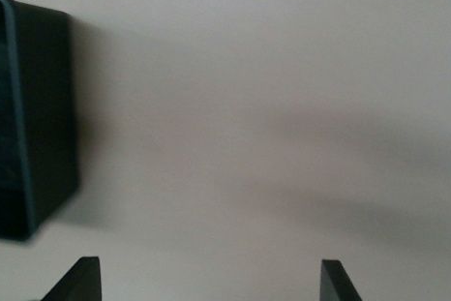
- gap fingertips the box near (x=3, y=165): 16.2 inches
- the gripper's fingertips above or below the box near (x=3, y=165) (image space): below
